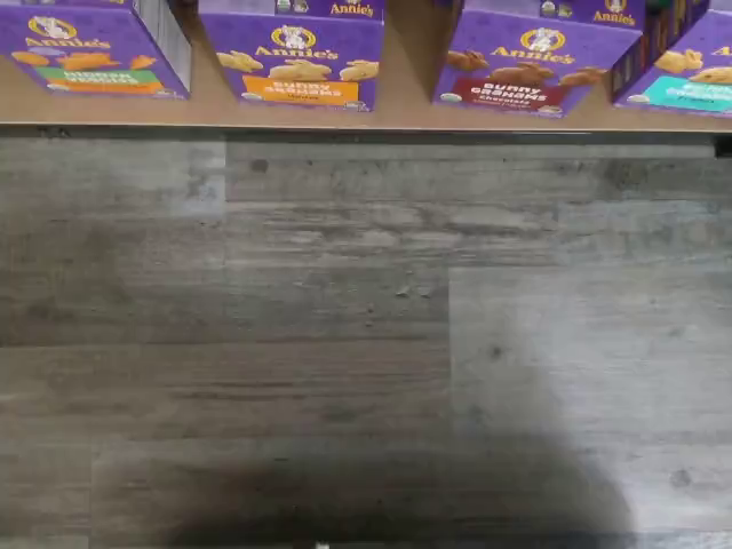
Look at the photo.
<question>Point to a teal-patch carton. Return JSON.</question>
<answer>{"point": [694, 76]}</answer>
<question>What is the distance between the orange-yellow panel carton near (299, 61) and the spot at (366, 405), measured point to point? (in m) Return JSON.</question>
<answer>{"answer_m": 0.365}</answer>
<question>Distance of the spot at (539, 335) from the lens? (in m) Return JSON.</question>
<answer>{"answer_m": 0.766}</answer>
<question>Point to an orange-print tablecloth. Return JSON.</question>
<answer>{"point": null}</answer>
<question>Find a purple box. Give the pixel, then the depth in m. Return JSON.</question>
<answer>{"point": [528, 65], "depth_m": 0.591}</answer>
